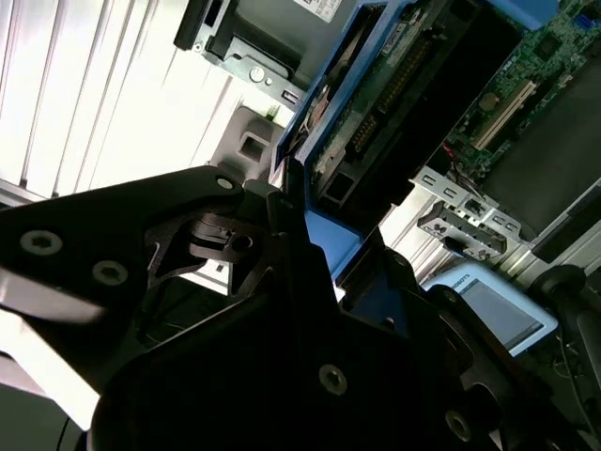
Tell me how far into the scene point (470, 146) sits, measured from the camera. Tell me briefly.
Estimated at 17.2 inches.
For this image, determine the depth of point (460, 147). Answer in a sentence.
It's 17.3 inches away.
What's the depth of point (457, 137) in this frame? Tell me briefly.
Close to 17.0 inches.
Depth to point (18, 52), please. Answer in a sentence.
Point (18, 52) sits about 15.7 inches away.
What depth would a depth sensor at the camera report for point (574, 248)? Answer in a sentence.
It's roughly 21.1 inches from the lens.
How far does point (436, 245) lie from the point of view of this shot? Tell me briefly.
Roughly 21.1 inches.
